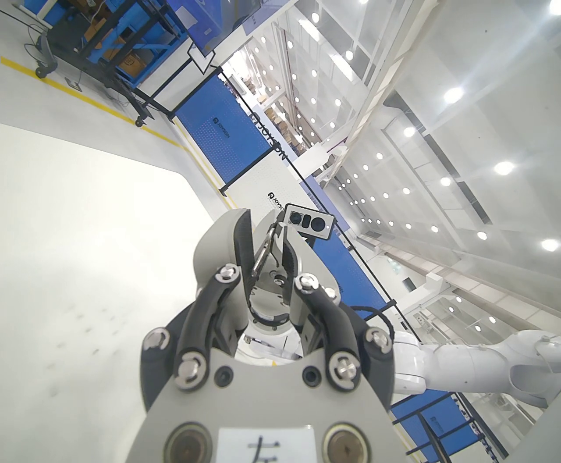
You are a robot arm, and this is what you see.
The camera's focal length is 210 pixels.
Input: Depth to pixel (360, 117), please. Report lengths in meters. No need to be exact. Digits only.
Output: 4.28
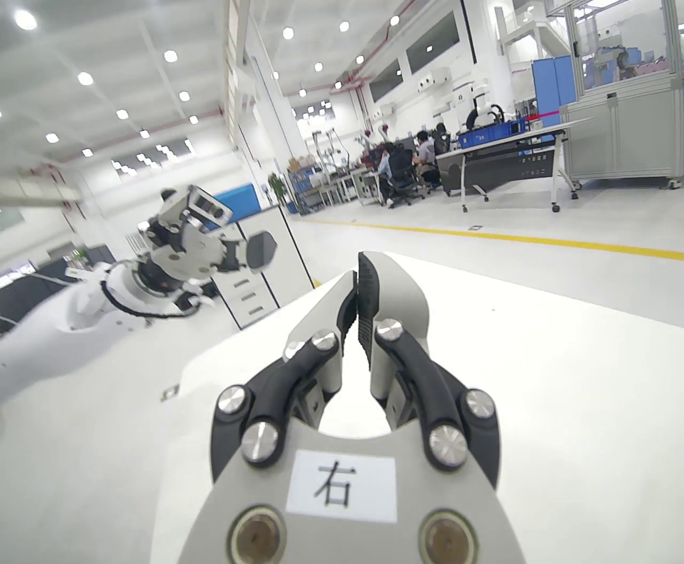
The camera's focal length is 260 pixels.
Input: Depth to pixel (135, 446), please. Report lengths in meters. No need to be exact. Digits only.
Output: 1.51
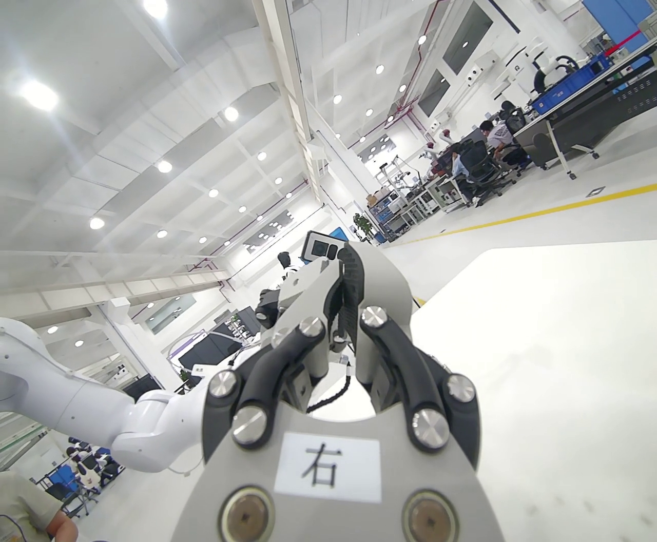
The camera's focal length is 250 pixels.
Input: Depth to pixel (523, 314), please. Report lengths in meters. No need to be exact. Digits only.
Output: 0.35
